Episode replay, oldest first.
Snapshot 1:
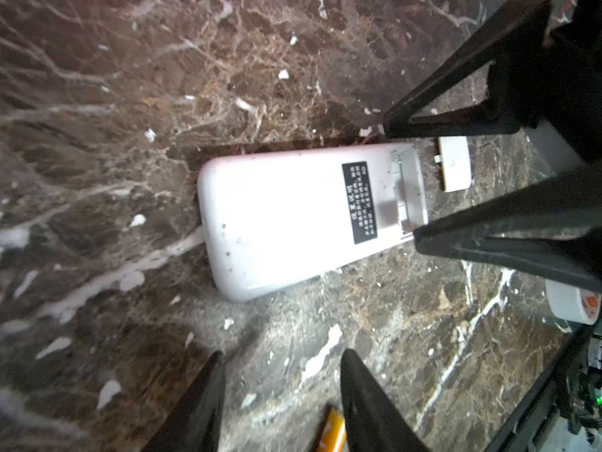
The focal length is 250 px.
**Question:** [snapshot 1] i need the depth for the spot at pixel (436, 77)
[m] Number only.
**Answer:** 0.133

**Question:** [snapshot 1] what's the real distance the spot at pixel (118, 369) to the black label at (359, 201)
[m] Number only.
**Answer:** 0.118

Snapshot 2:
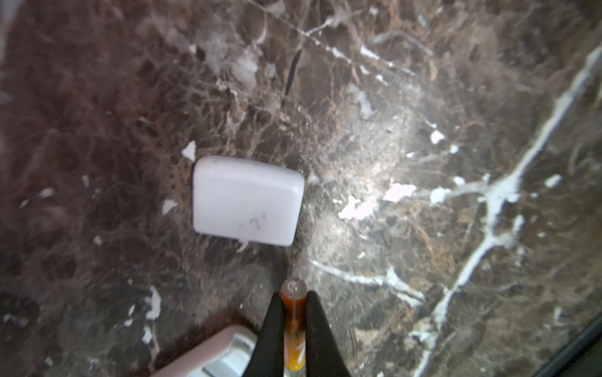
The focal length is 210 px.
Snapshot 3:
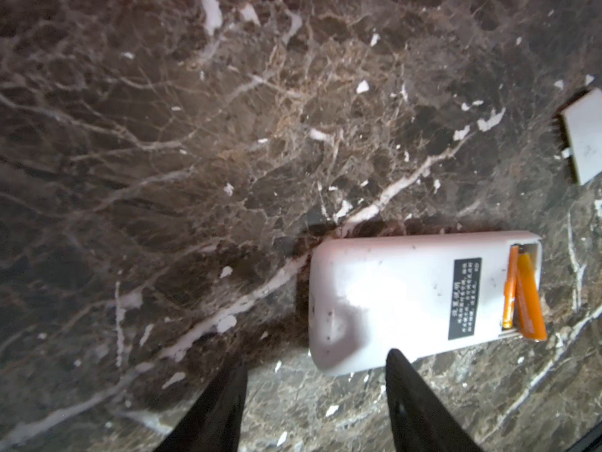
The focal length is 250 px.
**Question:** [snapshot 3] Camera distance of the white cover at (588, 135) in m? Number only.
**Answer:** 0.147

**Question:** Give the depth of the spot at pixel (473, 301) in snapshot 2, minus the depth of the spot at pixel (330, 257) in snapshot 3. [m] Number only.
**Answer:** 0.023

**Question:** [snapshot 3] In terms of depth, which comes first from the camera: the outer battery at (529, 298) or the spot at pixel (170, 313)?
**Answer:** spot at pixel (170, 313)

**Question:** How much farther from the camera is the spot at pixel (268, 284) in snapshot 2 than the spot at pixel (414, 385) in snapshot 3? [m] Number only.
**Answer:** 0.043

